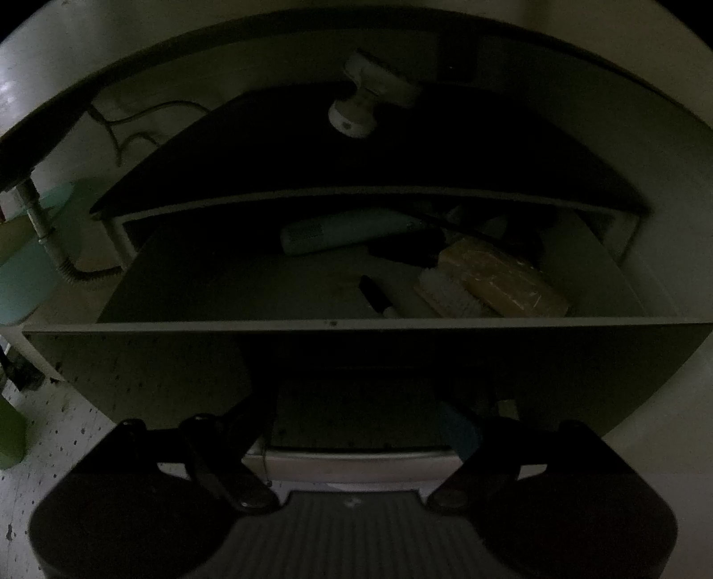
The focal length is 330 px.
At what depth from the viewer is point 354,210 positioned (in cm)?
30.8

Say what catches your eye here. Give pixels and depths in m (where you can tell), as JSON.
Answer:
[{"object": "open drawer", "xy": [178, 327]}, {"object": "pale green tube", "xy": [348, 229], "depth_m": 0.305}, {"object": "yellowish bar", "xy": [503, 280]}, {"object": "black marker", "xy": [377, 295], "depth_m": 0.264}, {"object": "white-bristled brush", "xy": [445, 293], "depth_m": 0.261}]

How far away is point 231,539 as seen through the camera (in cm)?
4.2

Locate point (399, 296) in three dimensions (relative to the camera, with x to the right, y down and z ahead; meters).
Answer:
(0.039, -0.020, 0.279)

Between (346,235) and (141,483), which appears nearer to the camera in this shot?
(141,483)

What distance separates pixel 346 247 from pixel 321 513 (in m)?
0.299

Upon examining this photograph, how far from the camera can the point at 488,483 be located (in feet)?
0.190

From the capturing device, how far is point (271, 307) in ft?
0.894

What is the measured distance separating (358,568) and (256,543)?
0.016m

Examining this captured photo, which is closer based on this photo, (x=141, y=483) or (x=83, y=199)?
(x=141, y=483)

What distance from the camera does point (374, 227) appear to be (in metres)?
0.306

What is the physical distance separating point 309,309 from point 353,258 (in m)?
0.078

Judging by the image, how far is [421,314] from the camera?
0.264 meters

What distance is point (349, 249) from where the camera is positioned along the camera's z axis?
0.328 m

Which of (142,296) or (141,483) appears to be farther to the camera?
(142,296)

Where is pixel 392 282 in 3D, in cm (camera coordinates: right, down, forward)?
(3.5, -3.4, 29.5)

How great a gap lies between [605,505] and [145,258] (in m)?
0.300

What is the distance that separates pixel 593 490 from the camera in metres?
0.048
